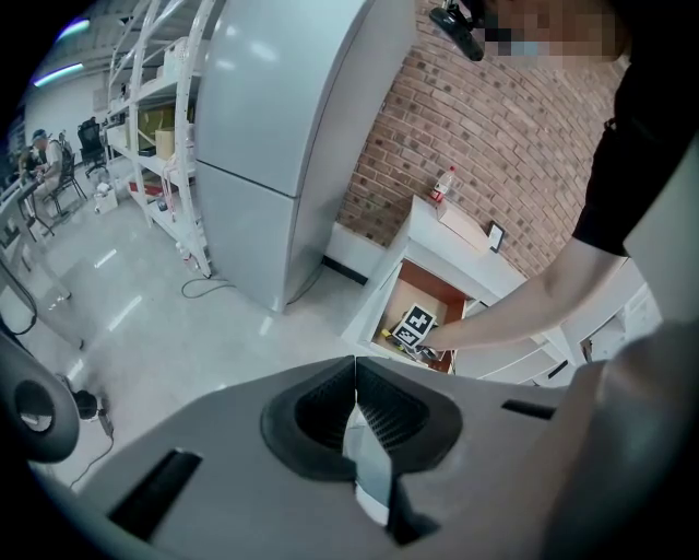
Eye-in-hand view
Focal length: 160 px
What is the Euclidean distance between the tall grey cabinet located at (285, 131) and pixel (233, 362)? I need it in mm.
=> The distance is about 928 mm.
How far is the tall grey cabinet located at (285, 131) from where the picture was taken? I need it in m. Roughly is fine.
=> The camera is 0.31 m from the tall grey cabinet located at (285, 131).
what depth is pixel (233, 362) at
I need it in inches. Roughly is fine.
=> Roughly 25 in from the viewpoint.
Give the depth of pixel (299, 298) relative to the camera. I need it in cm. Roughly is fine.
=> Approximately 101 cm.
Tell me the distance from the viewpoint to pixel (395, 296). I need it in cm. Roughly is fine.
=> It's 60 cm away.
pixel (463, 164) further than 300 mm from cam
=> yes
